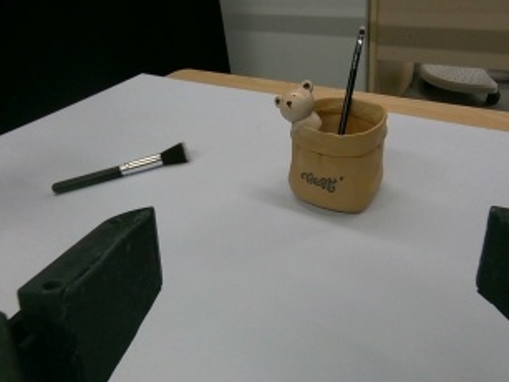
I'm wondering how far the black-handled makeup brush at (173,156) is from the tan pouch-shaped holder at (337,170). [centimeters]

approximately 20.5 cm

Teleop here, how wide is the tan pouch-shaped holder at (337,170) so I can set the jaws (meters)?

approximately 0.072 m

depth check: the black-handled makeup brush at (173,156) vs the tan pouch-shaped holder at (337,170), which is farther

the black-handled makeup brush

